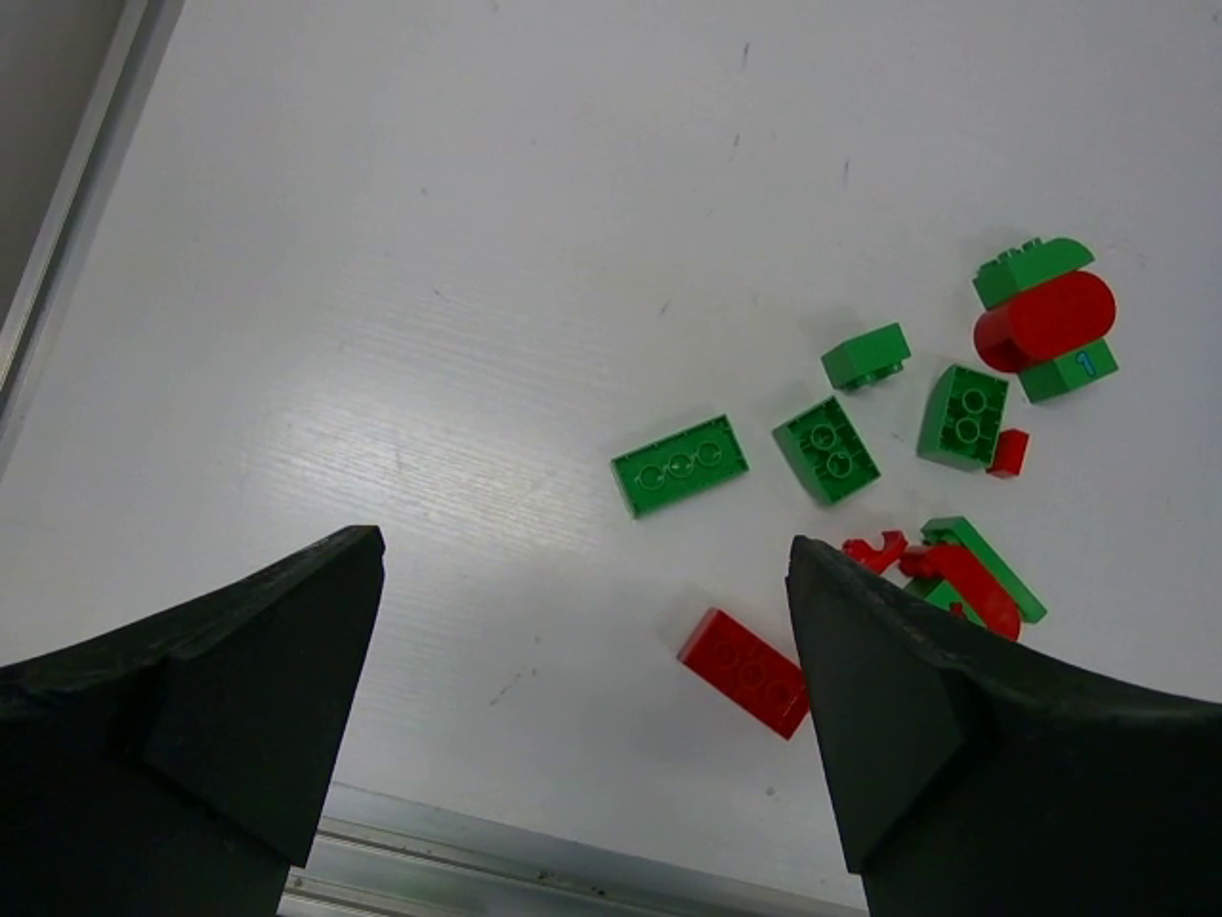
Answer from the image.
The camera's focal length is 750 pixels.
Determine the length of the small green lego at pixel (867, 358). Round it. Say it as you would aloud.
four centimetres
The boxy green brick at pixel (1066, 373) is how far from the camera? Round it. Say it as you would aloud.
thirty-eight centimetres
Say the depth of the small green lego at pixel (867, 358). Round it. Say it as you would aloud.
thirty-seven centimetres
